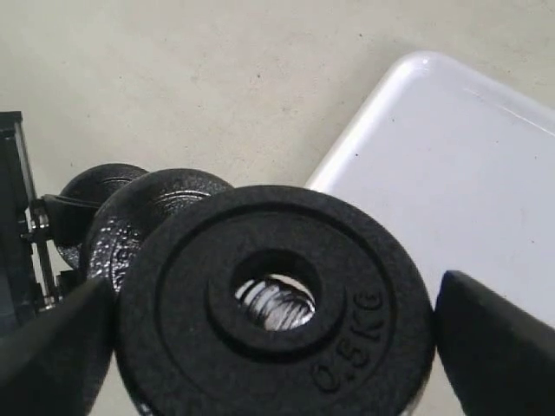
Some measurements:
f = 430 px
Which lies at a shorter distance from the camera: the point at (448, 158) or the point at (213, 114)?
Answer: The point at (448, 158) sits closer.
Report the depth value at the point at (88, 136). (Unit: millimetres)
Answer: Somewhere near 453 millimeters.
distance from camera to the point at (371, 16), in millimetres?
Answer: The depth is 386 millimeters.
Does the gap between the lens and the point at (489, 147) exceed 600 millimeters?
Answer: No.
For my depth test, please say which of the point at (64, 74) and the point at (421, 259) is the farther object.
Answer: The point at (64, 74) is the more distant one.
